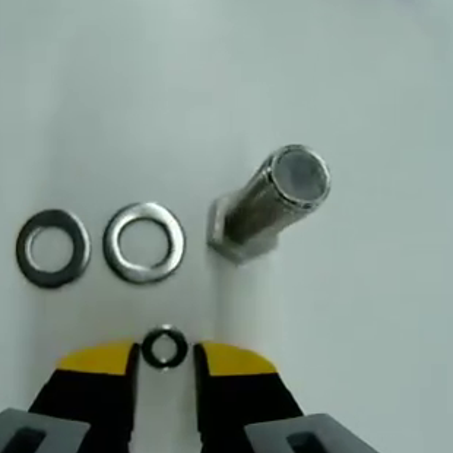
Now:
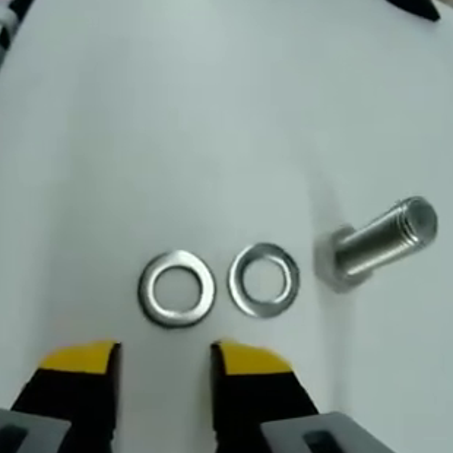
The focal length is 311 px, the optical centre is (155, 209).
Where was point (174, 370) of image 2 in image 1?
[52, 329]
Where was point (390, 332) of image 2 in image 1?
[307, 313]
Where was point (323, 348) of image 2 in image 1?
[214, 323]
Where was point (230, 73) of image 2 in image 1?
[143, 30]
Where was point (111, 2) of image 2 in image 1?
out of view
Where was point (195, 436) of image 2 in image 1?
hidden
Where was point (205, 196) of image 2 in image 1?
[92, 154]
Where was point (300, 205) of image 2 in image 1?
[197, 163]
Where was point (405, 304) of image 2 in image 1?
[329, 282]
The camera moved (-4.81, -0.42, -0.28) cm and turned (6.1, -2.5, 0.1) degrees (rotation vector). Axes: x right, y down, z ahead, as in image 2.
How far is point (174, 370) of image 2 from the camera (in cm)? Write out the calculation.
In image 1: (52, 329)
Lens distortion: too large to triangulate
Depth: about 12.2 cm
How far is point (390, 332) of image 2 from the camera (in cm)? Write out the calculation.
In image 1: (307, 313)
Lens distortion: too large to triangulate
Depth: about 11.7 cm
